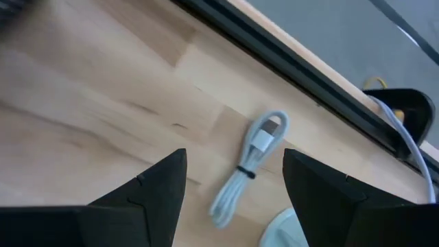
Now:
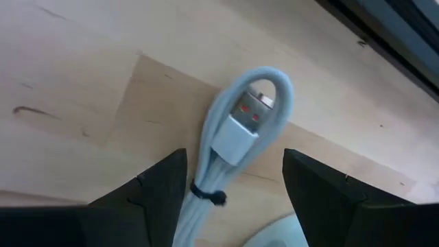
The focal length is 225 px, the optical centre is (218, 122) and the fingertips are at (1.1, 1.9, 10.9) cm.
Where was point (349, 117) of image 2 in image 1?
[319, 142]
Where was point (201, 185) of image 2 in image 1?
[244, 165]
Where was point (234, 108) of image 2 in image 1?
[262, 126]
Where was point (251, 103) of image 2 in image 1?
[268, 125]
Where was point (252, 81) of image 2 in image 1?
[269, 116]
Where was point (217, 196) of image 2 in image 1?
[251, 173]
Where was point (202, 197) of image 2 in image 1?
[244, 172]
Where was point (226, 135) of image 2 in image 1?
[259, 137]
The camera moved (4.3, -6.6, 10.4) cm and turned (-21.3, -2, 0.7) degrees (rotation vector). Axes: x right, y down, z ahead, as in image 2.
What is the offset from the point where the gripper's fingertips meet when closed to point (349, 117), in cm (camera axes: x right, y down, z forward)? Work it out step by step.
Same point in image 1: (319, 142)
Lens distortion: small
With the camera's turn undone = (319, 142) rotated by (21.3, 2, -0.7) degrees = (333, 55)
Shift in y = 55 - 117 = -62 px
Pixels from centre = 55 - 122 = -67 px
Depth = (focal length · move down - pixels from centre · move ahead) / shift = (225 · (-6.6) - (-67) · 10.4) / (-62) = (-1485 - (-696.8)) / (-62) = -788.2 / (-62) = 12.7 cm
Right of the camera = (x - centre x) · depth / focal length = (349 - 218) · 12.7 / 225 = 7.4 cm
Down from the camera = (y - centre y) · depth / focal length = (117 - 122) · 12.7 / 225 = -0.3 cm
Offset = (right, down, depth) - fingertips = (7.4, -0.3, 12.7) - (1.1, 1.9, 10.9) = (6.3, -2.2, 1.8) cm
If I closed now, would that point be between the fingertips? no
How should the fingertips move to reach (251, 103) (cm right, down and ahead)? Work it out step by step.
Same point in image 1: (268, 125)
Lens distortion: small
With the camera's turn undone = (268, 125) rotated by (21.3, 2, -0.7) degrees = (280, 37)
Shift in y = 37 - 103 = -66 px
Pixels from centre = 37 - 122 = -85 px
Depth = (focal length · move down - pixels from centre · move ahead) / shift = (225 · (-6.6) - (-85) · 10.4) / (-66) = (-1485 - (-884)) / (-66) = -601 / (-66) = 9.1 cm
Right of the camera = (x - centre x) · depth / focal length = (251 - 218) · 9.1 / 225 = 1.3 cm
Down from the camera = (y - centre y) · depth / focal length = (103 - 122) · 9.1 / 225 = -0.8 cm
Offset = (right, down, depth) - fingertips = (1.3, -0.8, 9.1) - (1.1, 1.9, 10.9) = (0.2, -2.7, -1.8) cm
If I closed now, would that point be between the fingertips? no
